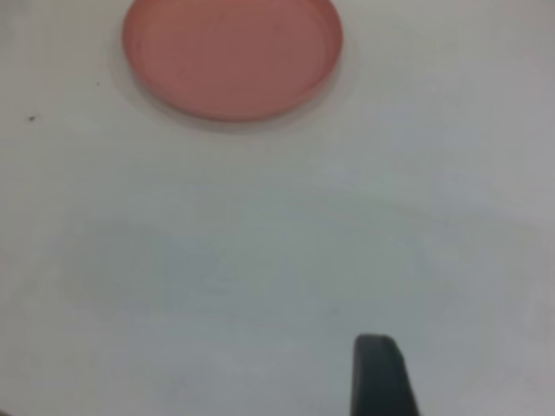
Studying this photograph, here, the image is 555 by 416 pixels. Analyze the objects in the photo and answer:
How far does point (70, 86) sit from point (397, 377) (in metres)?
0.526

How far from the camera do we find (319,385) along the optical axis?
0.434 metres

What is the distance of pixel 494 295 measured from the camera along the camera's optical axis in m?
0.476

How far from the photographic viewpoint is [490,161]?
0.543 metres

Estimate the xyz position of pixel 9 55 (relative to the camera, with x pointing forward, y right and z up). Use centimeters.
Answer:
(58.7, -25.1, 14.3)

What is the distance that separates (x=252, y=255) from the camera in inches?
19.11

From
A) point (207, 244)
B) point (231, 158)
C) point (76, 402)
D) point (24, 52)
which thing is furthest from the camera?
point (24, 52)

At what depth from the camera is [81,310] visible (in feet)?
1.493

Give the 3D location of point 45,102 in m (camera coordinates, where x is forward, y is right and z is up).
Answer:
(0.559, -0.207, 0.095)

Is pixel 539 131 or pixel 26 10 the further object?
pixel 26 10

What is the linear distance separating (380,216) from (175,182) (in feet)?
0.562

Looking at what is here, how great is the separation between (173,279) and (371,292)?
150 mm

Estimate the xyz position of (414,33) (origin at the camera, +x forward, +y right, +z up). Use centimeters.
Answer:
(62.2, 13.3, 17.0)

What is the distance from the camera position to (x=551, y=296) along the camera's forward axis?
18.83 inches

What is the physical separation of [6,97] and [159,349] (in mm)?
282

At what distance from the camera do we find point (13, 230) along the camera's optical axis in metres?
0.488

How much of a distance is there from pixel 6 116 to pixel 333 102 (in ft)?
0.952

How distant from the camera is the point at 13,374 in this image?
429 millimetres

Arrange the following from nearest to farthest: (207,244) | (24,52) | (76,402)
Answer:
(76,402) < (207,244) < (24,52)

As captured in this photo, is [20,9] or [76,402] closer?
[76,402]

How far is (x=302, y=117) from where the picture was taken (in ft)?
1.842

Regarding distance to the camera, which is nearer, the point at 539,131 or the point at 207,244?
the point at 207,244

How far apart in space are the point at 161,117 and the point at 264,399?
10.43 inches
